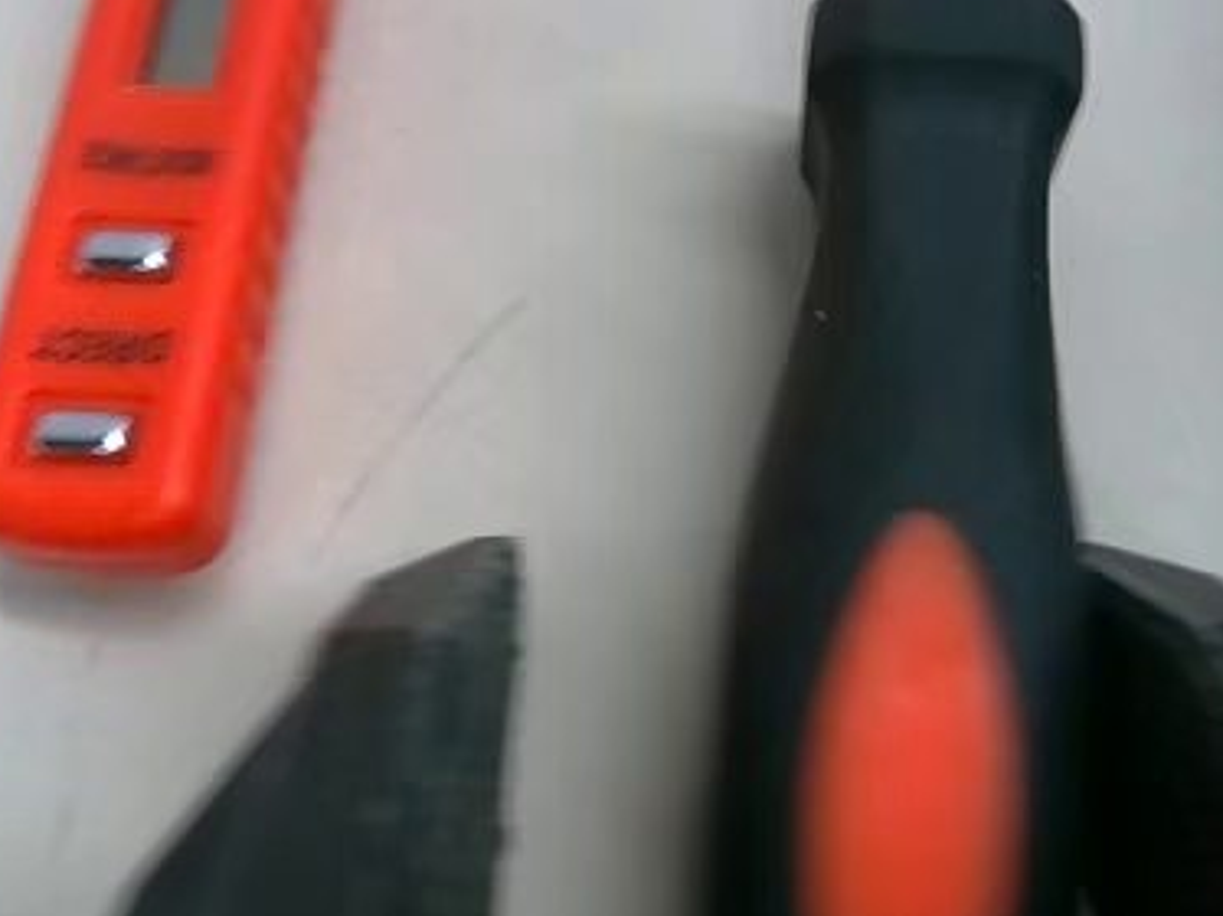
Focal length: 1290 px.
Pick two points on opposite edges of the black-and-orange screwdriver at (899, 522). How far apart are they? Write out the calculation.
Physical size ~ 2.4 cm
Edges: (751, 512), (1077, 534)
Apparent size = sqrt((1077 - 751)**2 + (534 - 512)**2) = 327 px
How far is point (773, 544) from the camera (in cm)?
9.5
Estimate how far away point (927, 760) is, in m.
0.082
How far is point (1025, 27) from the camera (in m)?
0.103
